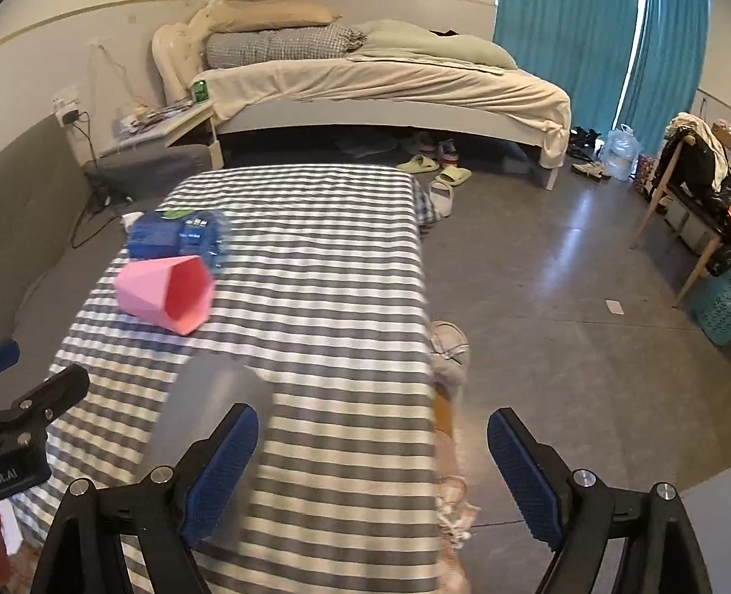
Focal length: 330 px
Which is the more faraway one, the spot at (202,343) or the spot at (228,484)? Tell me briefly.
The spot at (202,343) sits farther back.

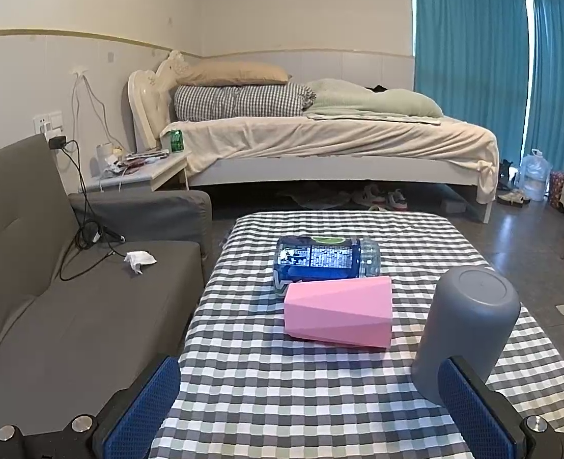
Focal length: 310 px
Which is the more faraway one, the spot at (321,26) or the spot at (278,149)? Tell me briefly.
The spot at (321,26) sits farther back.

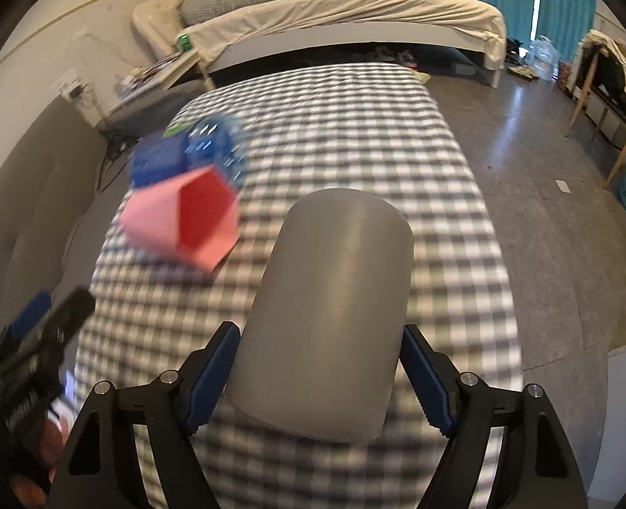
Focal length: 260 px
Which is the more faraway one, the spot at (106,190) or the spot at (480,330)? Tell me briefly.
The spot at (106,190) sits farther back.

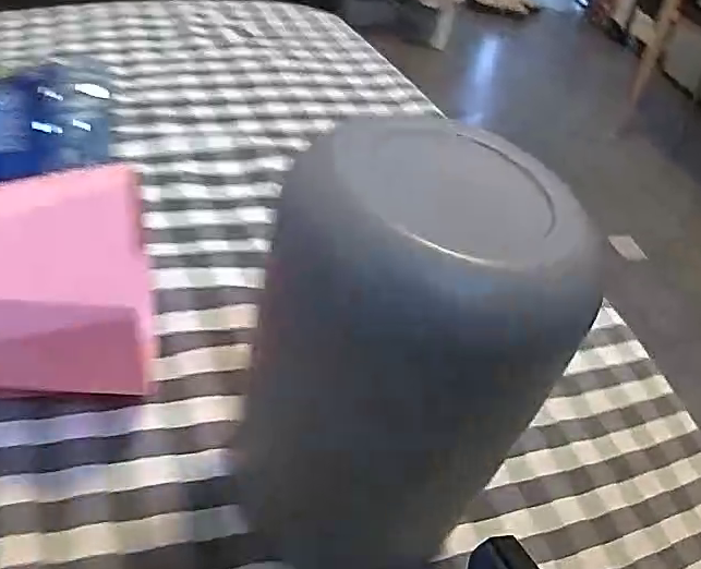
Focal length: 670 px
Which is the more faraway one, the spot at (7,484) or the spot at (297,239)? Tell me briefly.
The spot at (7,484) sits farther back.

